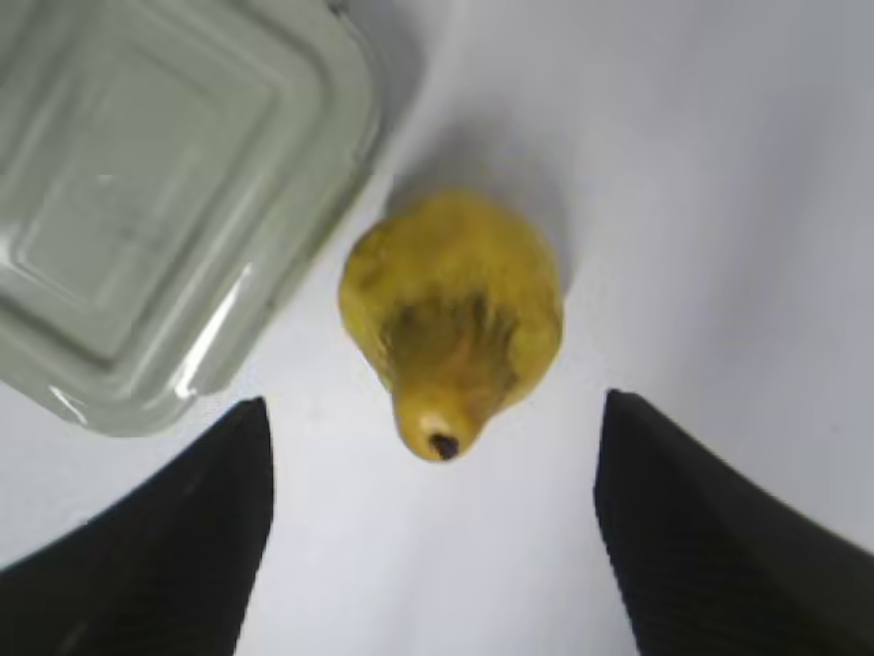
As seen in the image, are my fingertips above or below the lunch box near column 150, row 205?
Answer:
below
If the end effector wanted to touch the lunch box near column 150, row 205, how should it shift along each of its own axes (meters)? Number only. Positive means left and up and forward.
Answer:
(0.075, 0.022, 0.080)
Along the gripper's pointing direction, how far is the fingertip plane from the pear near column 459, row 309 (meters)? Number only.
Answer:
0.061
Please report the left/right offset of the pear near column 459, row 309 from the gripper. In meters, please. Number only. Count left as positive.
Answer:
-0.008
